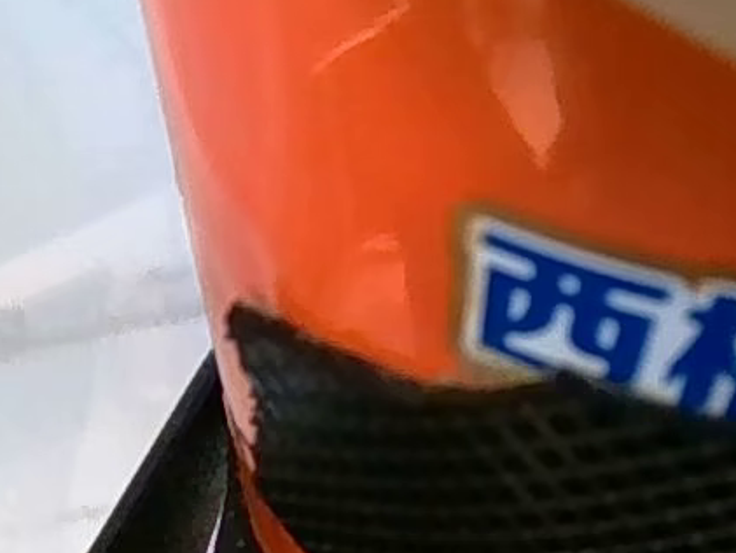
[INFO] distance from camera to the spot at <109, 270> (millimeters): 512
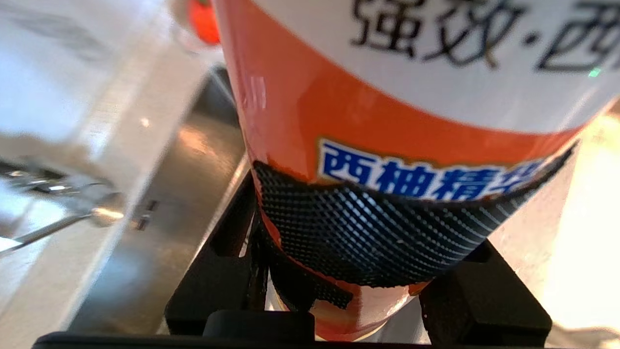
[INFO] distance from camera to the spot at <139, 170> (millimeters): 473
